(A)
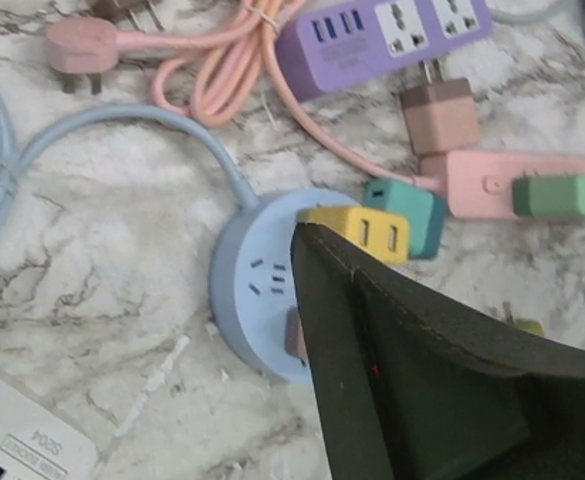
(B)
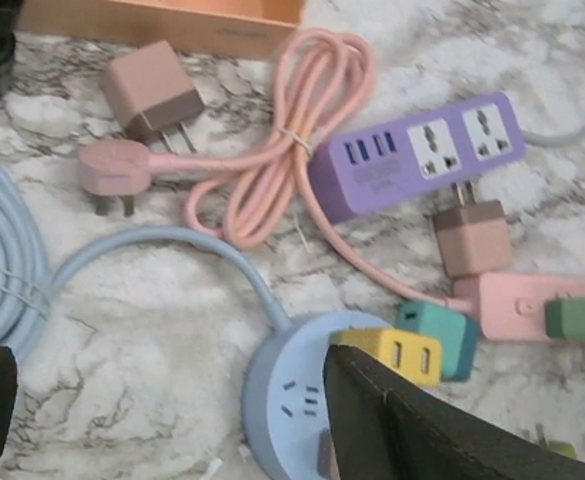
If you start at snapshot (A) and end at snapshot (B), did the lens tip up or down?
Up
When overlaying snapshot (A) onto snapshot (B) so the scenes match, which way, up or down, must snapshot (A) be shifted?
Down
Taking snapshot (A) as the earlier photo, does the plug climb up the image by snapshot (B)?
No
